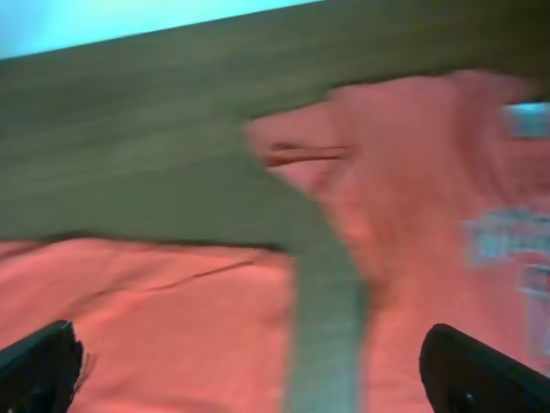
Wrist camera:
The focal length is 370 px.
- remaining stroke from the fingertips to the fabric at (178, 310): 7.5 inches
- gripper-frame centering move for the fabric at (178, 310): Left 2.6 inches; down 5.9 inches
